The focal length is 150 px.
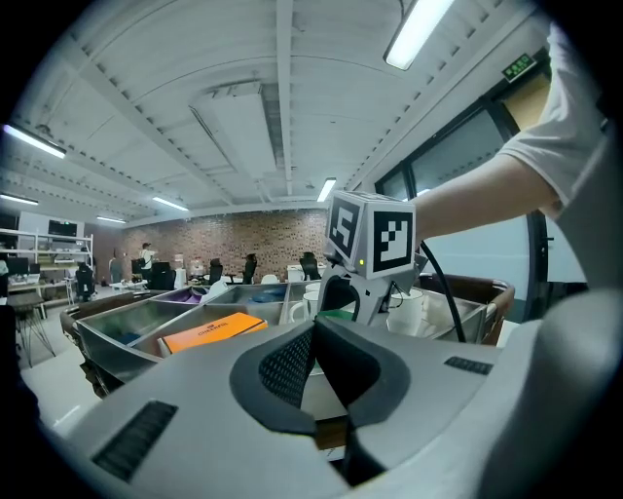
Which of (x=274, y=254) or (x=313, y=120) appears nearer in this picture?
(x=313, y=120)

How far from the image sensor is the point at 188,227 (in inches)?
143.77

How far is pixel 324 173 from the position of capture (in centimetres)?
319.5

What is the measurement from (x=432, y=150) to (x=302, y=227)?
349.5 cm

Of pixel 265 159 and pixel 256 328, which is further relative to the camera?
pixel 265 159

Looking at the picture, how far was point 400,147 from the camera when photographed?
2.022 metres

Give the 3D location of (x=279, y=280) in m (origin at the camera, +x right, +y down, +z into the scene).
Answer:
(-0.948, 0.913, 4.034)

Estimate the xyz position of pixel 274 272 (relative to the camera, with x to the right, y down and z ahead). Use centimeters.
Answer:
(-108.2, 69.1, 402.8)

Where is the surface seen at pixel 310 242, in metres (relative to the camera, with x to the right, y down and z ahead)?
(-0.102, -0.162, 4.232)

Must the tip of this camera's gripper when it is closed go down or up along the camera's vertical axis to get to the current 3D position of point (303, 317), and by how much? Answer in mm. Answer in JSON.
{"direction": "down", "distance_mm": 103}

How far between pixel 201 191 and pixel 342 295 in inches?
171.75

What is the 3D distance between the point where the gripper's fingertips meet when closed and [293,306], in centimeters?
22.4

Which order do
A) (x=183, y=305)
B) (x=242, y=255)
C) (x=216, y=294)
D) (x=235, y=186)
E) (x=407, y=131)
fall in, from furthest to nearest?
(x=242, y=255)
(x=235, y=186)
(x=407, y=131)
(x=216, y=294)
(x=183, y=305)

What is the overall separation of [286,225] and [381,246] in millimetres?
4170

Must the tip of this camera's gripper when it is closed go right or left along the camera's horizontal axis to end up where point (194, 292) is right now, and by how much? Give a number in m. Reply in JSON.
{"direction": "left", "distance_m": 0.494}

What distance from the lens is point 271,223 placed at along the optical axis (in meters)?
4.093

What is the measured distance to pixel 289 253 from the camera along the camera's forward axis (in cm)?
412.4

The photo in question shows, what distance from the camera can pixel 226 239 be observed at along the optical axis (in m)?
3.857

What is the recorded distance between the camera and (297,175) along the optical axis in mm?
3167

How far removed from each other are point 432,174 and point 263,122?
2529 mm

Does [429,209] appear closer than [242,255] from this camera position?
Yes

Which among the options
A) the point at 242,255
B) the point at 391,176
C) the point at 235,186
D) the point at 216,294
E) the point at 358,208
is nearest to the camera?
the point at 358,208

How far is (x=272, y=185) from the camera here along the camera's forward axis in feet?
11.413

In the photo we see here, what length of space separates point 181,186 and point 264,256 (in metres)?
2.790

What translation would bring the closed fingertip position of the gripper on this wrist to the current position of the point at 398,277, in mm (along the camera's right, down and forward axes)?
(82, -22, 32)

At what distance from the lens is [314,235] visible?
4266mm

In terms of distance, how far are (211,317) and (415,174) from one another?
10.382 feet
